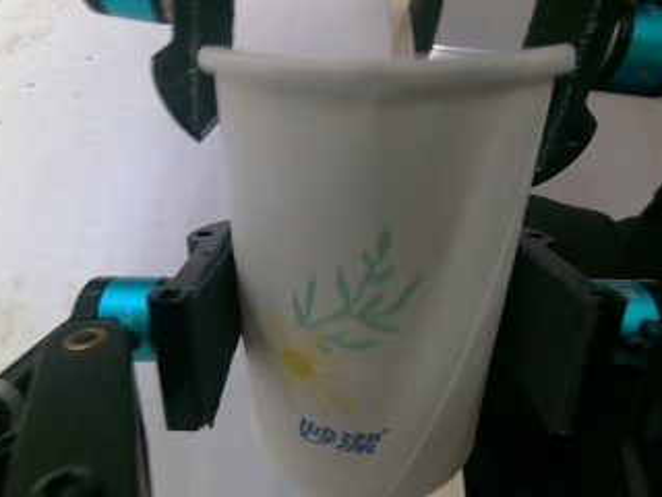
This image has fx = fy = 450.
### In terms of depth, which comes first from the camera: point (625, 50) or point (48, 353)?
point (48, 353)

### In terms of depth, which comes first from the camera: point (414, 141) or point (292, 456)?
point (414, 141)

### Estimate how far from the lens the cup seen at (373, 257) is. Report lengths in centimetres.
6.6 cm

### So how far away from us is point (278, 235) in this picture in centimetres?
6.9 cm

